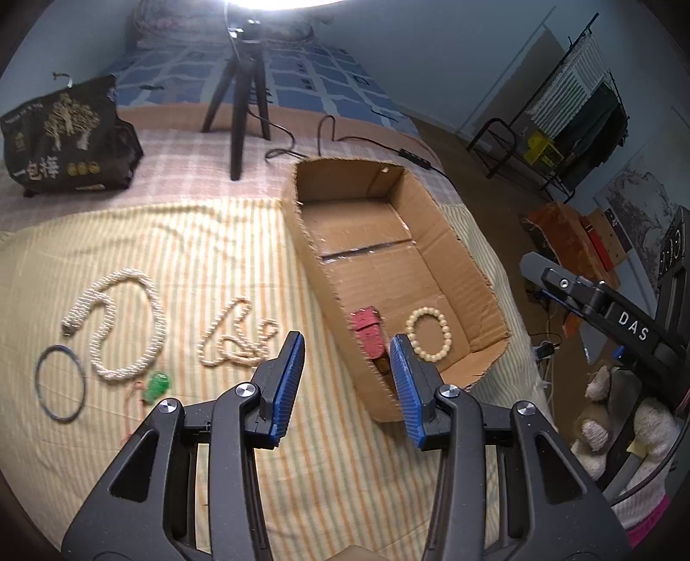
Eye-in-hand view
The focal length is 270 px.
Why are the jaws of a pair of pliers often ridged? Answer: The ridges give the jaws a better grip so that objects are less likely to slip.
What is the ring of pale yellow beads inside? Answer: The cardboard box
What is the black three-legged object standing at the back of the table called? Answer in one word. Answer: Tripod
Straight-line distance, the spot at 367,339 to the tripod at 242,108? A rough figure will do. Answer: 29 centimeters
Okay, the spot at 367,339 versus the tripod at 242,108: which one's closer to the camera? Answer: The spot at 367,339
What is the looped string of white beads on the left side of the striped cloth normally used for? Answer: Wearing as jewellery
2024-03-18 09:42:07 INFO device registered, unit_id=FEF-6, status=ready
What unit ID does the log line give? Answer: The unit ID in the log line is FEF-6.
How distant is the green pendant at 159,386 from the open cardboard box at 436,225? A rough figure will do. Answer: 33 centimeters
